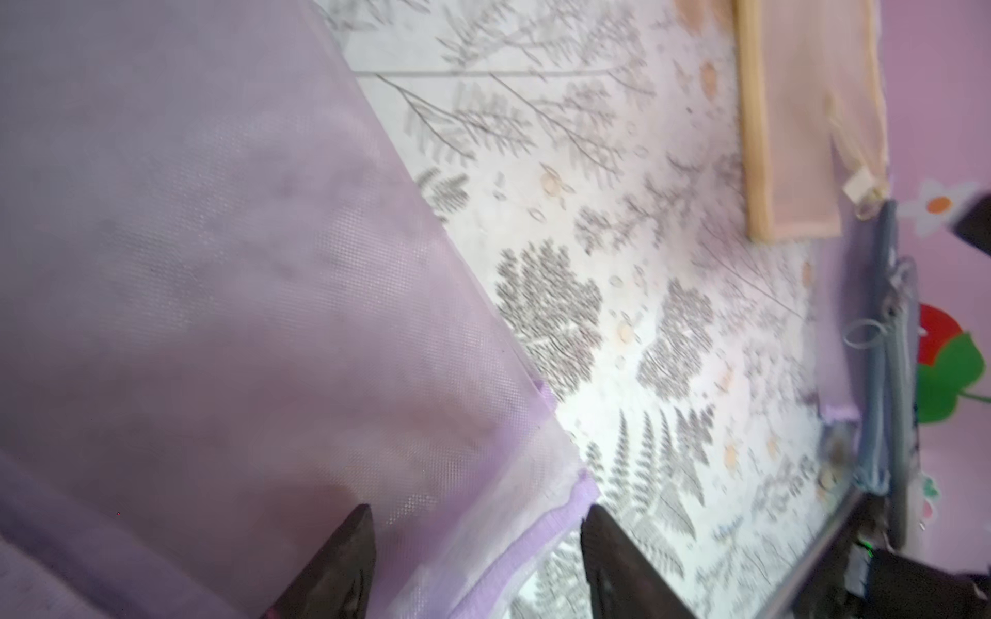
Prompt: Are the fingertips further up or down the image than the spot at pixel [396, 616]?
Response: up

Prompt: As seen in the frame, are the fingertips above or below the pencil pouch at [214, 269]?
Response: below

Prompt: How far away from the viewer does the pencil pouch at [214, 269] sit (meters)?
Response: 0.08

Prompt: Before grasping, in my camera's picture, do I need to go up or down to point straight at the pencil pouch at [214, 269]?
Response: up

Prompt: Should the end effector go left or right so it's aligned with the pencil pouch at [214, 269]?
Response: left

